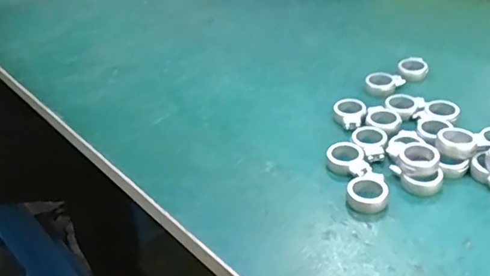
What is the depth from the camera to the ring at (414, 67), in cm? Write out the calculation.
Edges: (397, 68), (429, 68)
True span parallel to the image plane ≈ 2.9 cm
Apparent span = 429 − 397 = 32 px
Focal length ≈ 480 px
Distance = focal length × true span ÷ apparent span = 480 × 2.9 ÷ 32 = 43.5 cm
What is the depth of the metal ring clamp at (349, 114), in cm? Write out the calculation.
Edges: (332, 112), (366, 112)
True span parallel to the image plane ≈ 2.7 cm
Apparent span = 366 − 332 = 34 px
Distance = focal length × true span ÷ apparent span = 480 × 2.7 ÷ 34 = 38.1 cm
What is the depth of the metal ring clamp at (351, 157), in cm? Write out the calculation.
Edges: (326, 164), (370, 164)
True span parallel to the image plane ≈ 3.1 cm
Apparent span = 370 − 326 = 44 px
Distance = focal length × true span ÷ apparent span = 480 × 3.1 ÷ 44 = 33.8 cm
